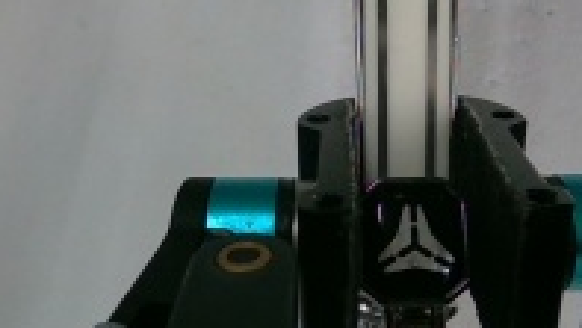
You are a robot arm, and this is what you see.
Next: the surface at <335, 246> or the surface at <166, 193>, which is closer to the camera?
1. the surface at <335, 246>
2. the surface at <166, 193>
1
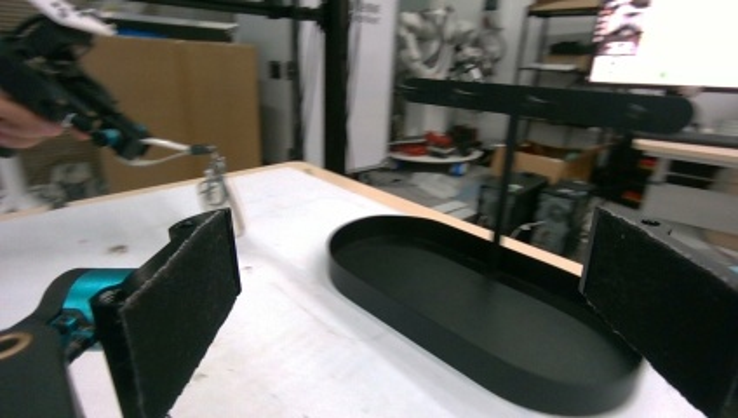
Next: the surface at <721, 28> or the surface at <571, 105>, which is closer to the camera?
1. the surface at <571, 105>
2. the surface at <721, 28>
1
